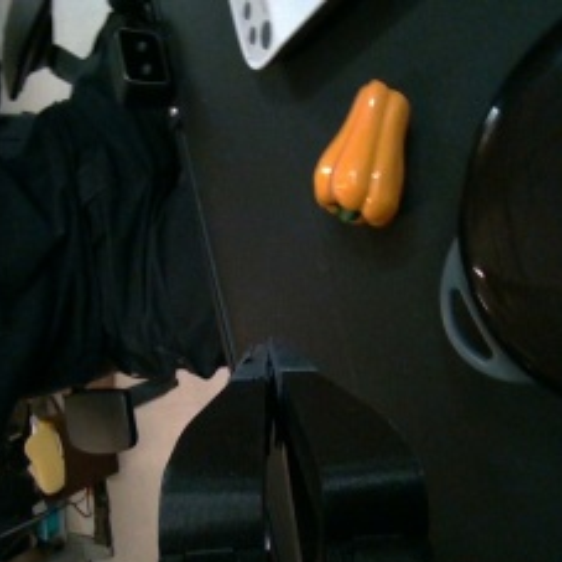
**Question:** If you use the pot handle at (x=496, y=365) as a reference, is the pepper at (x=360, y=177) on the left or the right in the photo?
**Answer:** Left.

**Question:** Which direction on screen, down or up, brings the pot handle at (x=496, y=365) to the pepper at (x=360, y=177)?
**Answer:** Up.

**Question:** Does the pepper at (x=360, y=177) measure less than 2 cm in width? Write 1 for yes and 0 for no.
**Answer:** 0

